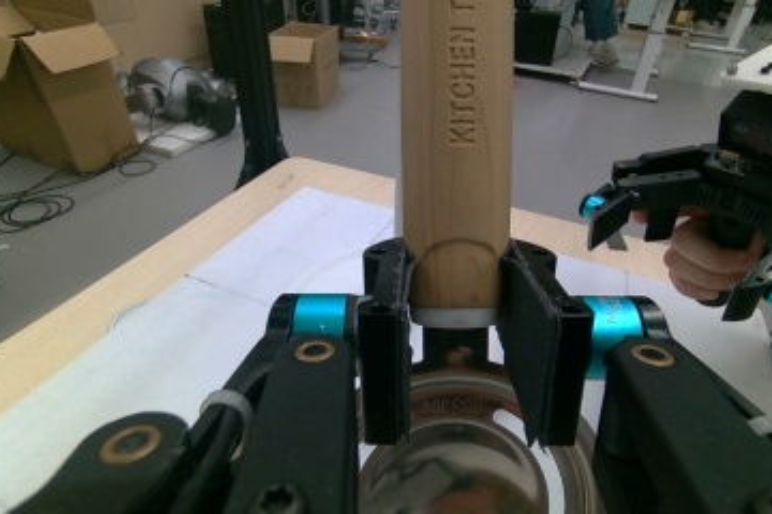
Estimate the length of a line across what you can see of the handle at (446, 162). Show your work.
Real size ≈ 2.0 cm
Opposite edges: (401, 162), (510, 164)
Apparent size = √((510 − 401)² + (164 − 162)²) = 109 px
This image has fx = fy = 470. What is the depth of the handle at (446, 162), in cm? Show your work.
Distance = focal length × real size / apparent size = 470 × 2.0 / 109 = 8.6 cm
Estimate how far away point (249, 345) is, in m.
0.367
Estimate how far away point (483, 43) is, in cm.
8.5
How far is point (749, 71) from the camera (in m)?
0.263
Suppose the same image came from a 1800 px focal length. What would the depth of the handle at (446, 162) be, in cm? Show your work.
Distance = focal length × real size / apparent size = 1800 × 2.0 / 109 = 33.0 cm
